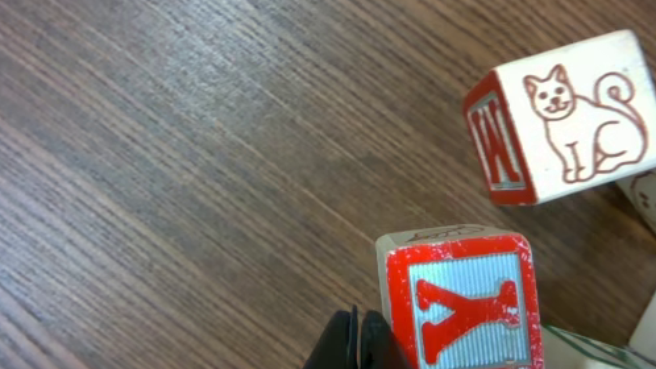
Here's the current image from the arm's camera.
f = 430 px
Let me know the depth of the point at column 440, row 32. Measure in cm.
Roughly 11.5 cm.
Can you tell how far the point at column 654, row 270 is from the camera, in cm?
Roughly 11.0 cm.
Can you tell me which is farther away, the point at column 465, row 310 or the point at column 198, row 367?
The point at column 198, row 367.
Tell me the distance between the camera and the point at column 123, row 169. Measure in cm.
Roughly 12.0 cm.
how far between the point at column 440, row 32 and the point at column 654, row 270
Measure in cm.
Roughly 8.8 cm.
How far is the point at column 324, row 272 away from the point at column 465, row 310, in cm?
Roughly 4.3 cm.
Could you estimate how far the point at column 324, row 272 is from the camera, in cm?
Roughly 11.6 cm.
